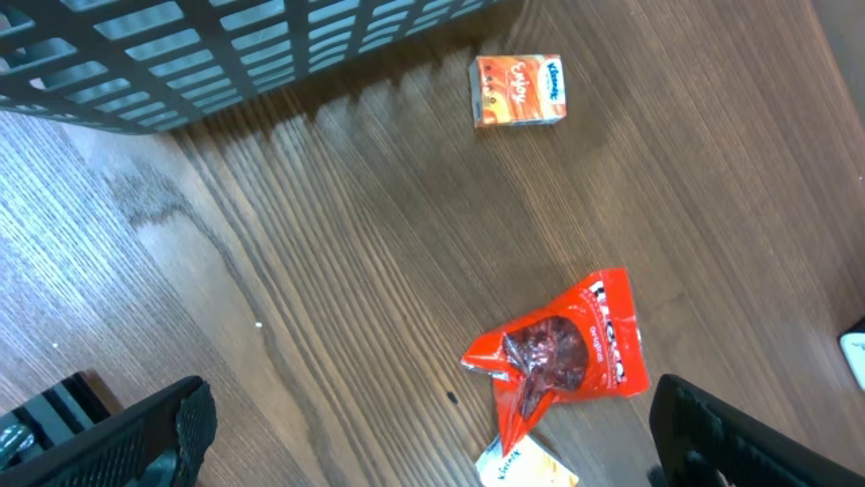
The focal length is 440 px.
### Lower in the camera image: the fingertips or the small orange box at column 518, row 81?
the fingertips

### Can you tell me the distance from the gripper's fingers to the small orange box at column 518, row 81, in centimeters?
~30.6 centimeters

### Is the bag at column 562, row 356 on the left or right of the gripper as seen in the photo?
right

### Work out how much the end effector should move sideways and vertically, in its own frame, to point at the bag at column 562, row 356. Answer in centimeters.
right 10.1 centimeters, down 15.5 centimeters

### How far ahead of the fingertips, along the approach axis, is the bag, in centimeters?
~19.7 centimeters

